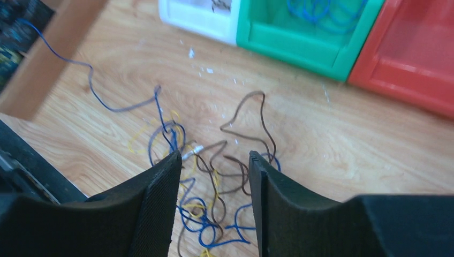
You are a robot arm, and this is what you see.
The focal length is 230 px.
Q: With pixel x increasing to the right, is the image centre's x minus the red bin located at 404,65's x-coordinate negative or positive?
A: negative
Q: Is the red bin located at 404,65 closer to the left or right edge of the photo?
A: right
